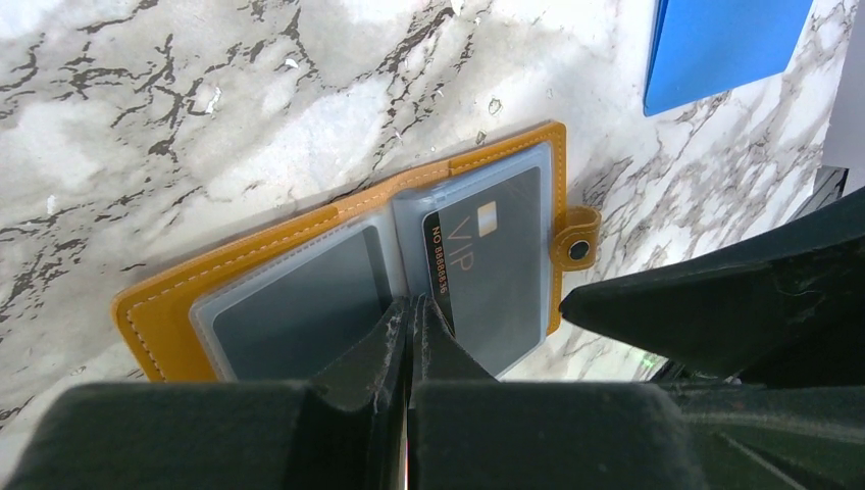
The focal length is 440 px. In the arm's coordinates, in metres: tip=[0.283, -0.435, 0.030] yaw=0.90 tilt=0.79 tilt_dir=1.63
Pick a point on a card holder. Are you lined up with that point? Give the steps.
Card holder: at (193, 326)
Spot straight below the gripper: (396, 293)
Gap right in the image ≈ -0.065 m
Gap up in the image ≈ 0.015 m (measured in the arm's xy plane; from this camera angle, the point appears below the landing spot)
Image right, in the arm's axes = (cos(yaw), sin(yaw)) = (cos(0.90), sin(0.90)) = (0.622, 0.783)
Image up, in the arm's axes = (-sin(yaw), cos(yaw)) = (-0.783, 0.622)
Move = gap right × image right + gap up × image up = -0.065 × (0.622, 0.783) + 0.015 × (-0.783, 0.622) = (-0.052, -0.042) m
New position = tip + move = (0.283, -0.435) + (-0.052, -0.042) = (0.231, -0.477) m
Length of the move = √((-0.052)² + (-0.042)²) = 0.067 m
Lined up (within 0.02 m)? 0.067 ≥ 0.02, so no
